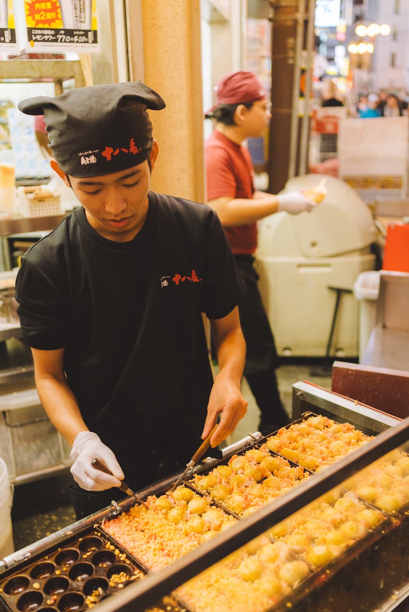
Query: What's the white latex glove at (85, 468)'s width? Tell me briefly.
Result: The true width of the white latex glove at (85, 468) is 0.09m.
Query: how wide the man in black t-shirt at (126, 302) is? Tell me briefly.
Result: Measured across, the man in black t-shirt at (126, 302) comes to 0.47m.
Query: distance from camera to the white latex glove at (85, 468)? Tell me briefly.
Result: The white latex glove at (85, 468) lies at roughly 1.57m from the camera.
